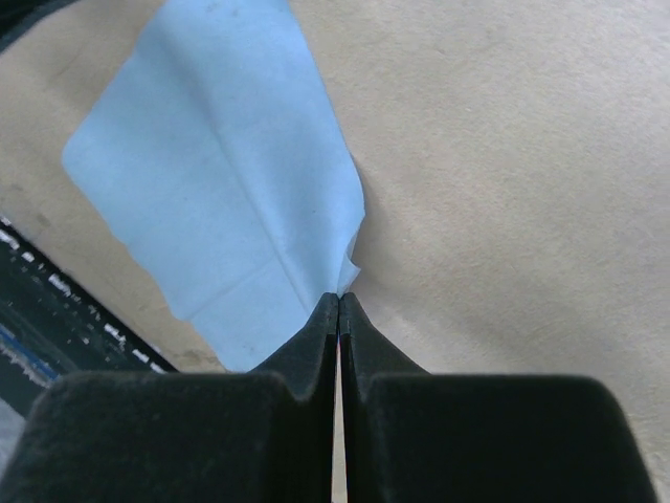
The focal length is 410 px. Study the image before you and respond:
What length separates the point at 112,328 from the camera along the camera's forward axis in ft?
0.71

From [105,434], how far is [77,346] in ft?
0.77

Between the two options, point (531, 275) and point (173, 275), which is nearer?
point (531, 275)

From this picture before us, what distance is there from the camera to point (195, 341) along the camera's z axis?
20.7 centimetres

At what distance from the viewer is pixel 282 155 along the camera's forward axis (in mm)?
157

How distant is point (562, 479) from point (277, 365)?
0.198 feet

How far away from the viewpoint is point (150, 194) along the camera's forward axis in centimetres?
18.2

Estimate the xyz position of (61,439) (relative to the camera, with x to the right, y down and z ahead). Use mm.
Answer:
(-22, 14, 31)

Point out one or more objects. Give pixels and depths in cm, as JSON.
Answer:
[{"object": "light blue cloth", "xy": [209, 168], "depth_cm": 17.0}]

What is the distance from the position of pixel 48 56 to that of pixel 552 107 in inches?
7.89

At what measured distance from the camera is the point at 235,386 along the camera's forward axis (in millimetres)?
34

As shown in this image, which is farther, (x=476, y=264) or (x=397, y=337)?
(x=397, y=337)

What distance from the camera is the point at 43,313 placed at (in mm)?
224

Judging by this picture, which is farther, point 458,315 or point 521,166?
point 458,315

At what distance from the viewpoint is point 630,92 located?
123mm

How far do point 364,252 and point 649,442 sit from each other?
0.443 ft

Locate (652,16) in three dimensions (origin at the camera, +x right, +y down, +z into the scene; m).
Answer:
(0.089, -0.069, 0.116)

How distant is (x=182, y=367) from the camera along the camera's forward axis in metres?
0.21
